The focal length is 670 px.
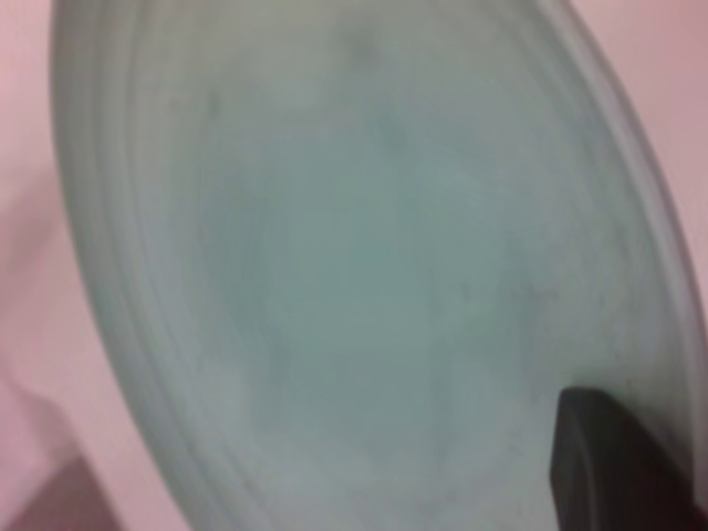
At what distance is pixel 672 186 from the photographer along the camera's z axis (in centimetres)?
32.7

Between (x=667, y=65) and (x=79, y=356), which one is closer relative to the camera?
(x=667, y=65)

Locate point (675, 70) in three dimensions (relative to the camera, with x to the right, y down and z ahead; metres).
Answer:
(0.163, -0.100, 0.338)

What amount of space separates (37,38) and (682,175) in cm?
52.6

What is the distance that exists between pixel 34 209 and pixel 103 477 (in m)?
0.224

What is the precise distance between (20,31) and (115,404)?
36.2cm

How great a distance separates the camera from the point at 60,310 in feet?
1.632

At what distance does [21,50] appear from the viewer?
0.594m

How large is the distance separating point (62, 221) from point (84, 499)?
0.206 metres

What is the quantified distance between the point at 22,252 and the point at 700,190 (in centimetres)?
47.1

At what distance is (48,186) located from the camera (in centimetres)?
53.6

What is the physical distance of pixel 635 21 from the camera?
35.2cm

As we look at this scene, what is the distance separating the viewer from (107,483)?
44.0cm

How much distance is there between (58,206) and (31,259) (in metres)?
0.046

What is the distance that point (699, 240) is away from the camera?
317mm

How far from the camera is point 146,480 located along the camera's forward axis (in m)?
0.428

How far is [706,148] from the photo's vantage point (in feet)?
1.063

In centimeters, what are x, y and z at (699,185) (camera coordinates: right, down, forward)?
(16.7, -4.1, 32.2)

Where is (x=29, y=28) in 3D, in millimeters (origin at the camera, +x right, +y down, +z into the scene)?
(-280, -214, 596)
